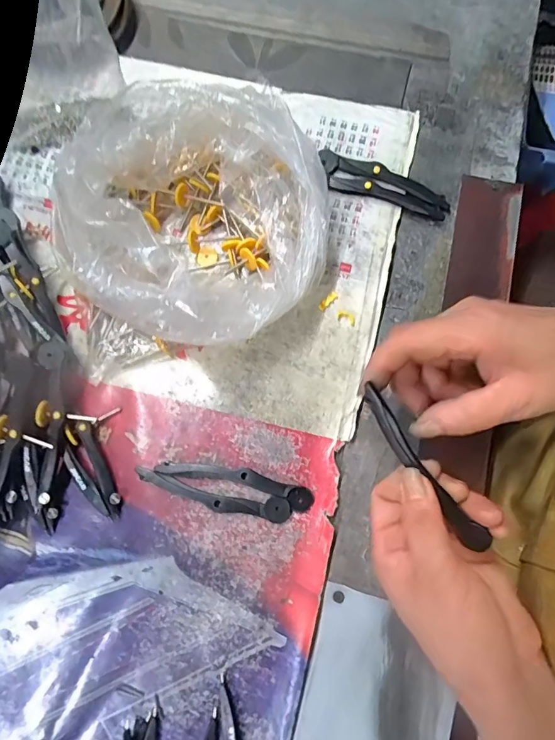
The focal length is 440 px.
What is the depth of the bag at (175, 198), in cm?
31.5
